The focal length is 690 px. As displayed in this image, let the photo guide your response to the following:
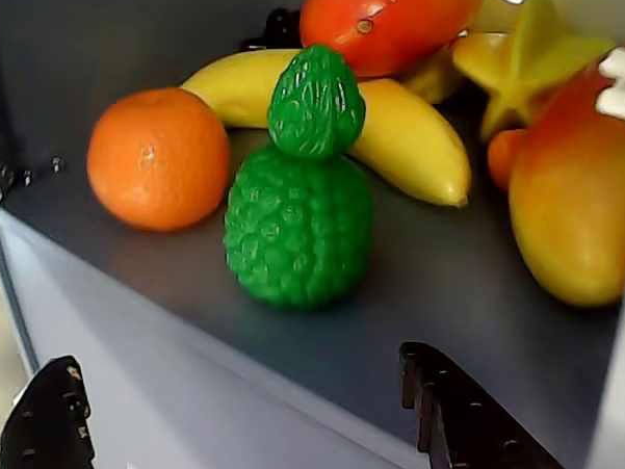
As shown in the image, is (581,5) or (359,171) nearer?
(359,171)

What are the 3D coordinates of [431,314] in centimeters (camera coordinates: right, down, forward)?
(3.4, 2.3, 19.6)

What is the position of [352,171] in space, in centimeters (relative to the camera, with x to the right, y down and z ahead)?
(1.1, -1.7, 18.6)

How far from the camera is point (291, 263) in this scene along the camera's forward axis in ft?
0.581

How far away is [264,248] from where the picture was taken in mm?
177

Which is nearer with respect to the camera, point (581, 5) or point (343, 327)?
point (343, 327)

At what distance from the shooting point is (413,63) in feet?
0.870

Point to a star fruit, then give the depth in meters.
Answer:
(529, 60), 0.237 meters

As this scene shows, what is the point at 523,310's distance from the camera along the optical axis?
7.68 inches

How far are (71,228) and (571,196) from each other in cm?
17.6

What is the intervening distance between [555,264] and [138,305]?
0.127 meters

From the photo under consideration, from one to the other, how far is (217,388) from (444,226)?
0.307 ft

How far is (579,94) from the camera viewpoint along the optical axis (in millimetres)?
196

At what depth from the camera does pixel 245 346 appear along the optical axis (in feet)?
0.626

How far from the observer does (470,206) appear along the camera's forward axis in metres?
0.244

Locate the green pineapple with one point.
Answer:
(301, 210)

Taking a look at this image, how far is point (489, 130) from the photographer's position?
0.842ft

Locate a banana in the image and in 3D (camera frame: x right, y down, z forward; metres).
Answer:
(400, 124), at (0.032, -0.040, 0.244)

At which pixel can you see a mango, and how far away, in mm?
[571, 216], 174 mm

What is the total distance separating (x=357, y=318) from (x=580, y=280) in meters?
0.063

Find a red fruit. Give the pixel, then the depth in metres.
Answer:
(390, 24), 0.236 metres
